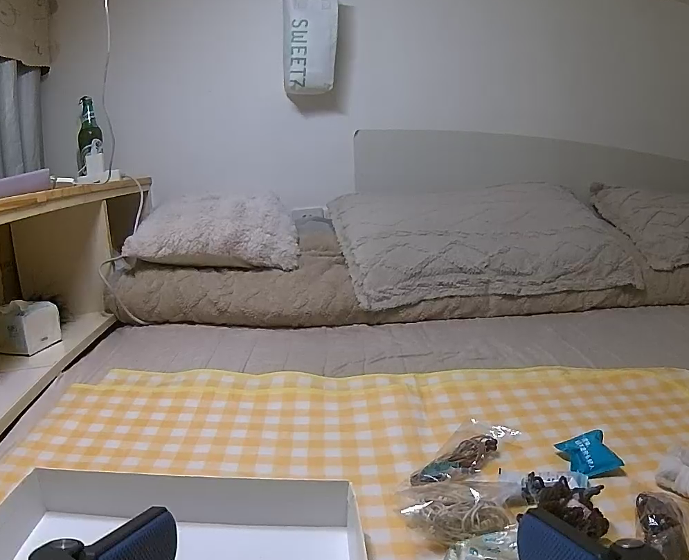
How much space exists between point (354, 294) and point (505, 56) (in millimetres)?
872

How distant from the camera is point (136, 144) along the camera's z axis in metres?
1.34

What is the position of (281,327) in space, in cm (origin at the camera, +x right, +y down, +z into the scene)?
(-12.7, 9.4, 103.3)

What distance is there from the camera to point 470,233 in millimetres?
1162

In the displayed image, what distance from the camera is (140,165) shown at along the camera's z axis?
53.36 inches

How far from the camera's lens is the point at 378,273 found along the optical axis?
107.2 centimetres

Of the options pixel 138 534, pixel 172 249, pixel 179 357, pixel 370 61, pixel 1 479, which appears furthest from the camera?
pixel 370 61

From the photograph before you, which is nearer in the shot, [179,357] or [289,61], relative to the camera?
[179,357]

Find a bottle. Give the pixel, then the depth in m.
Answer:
(89, 132), 1.255 m

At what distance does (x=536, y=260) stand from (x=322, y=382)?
61.9cm

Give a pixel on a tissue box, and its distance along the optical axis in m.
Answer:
[23,326], 0.792 m

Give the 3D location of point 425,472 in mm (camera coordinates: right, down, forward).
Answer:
(86, 200, 510)

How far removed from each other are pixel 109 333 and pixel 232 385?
42.5 cm

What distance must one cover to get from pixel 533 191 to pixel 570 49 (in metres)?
0.50

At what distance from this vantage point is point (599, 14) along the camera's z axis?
133.1cm

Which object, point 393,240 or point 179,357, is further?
point 393,240

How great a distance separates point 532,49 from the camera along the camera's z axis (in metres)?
1.35

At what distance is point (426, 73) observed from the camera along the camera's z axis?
4.451 ft

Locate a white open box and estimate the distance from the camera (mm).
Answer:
(210,552), 391 mm

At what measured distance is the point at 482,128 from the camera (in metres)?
1.40
